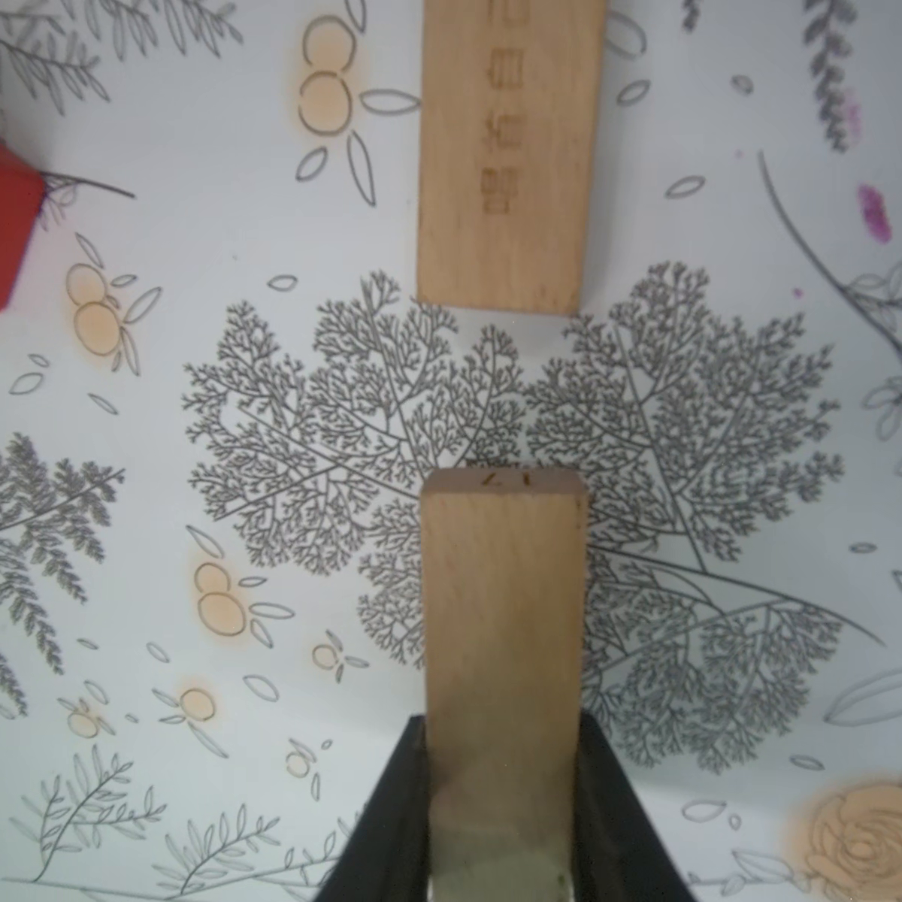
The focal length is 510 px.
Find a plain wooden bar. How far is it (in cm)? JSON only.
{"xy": [504, 521], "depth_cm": 7.7}
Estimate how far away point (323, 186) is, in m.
0.089
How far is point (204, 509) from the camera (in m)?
0.107
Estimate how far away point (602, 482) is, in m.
0.093
